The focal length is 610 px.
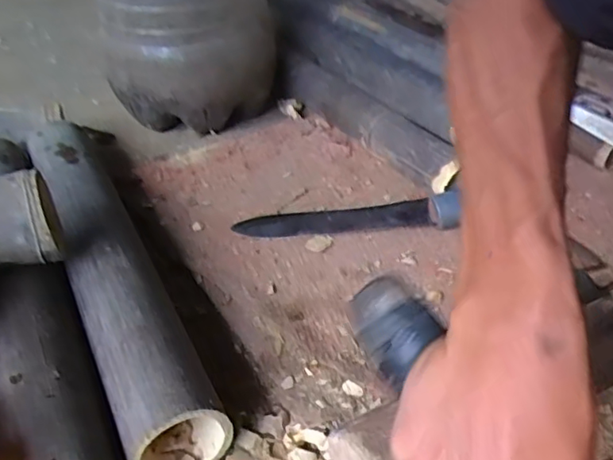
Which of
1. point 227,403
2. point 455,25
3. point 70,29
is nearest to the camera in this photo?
point 455,25

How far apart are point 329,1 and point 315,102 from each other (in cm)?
23.6

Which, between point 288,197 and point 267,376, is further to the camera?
point 288,197

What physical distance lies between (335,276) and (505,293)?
0.363 m

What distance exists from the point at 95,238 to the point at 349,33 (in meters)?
0.518

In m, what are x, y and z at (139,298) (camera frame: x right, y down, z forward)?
(-0.134, 0.055, 0.490)

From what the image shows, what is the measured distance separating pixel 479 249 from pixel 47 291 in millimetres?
387

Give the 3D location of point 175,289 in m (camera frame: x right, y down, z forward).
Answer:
(-0.126, 0.058, 0.590)

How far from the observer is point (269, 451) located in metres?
0.454

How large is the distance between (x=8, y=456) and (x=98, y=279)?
0.164 m

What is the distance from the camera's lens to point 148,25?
0.803m

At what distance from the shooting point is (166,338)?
1.516 ft

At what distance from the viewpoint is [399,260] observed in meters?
0.627

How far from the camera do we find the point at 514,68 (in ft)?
0.948

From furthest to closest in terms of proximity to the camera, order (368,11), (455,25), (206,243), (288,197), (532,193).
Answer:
(368,11)
(288,197)
(206,243)
(455,25)
(532,193)

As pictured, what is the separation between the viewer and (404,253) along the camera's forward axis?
2.075 ft

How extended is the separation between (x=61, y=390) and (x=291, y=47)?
66.2cm

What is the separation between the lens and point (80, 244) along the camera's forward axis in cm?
55.7

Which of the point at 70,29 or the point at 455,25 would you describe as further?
the point at 70,29

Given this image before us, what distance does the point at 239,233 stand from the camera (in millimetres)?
667

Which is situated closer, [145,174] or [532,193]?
[532,193]

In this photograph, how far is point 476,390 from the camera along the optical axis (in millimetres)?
245

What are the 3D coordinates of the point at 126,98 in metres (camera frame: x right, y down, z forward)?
(-0.250, -0.182, 0.859)
